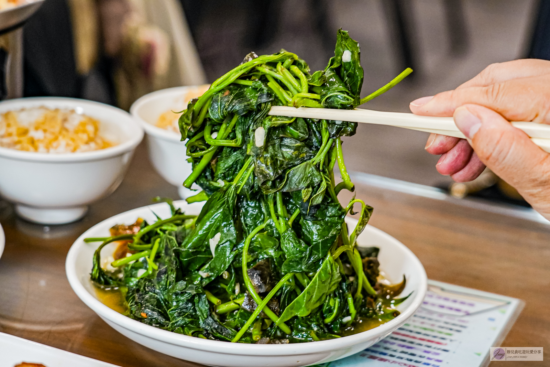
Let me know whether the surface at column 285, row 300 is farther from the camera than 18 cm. Yes
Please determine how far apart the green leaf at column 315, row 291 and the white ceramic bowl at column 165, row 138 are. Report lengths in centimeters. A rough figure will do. 23 cm
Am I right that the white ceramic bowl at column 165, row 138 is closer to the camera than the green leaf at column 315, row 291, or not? No
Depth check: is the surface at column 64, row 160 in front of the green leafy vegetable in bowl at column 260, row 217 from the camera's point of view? No
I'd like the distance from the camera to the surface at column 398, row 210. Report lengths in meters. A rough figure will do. 0.67 m
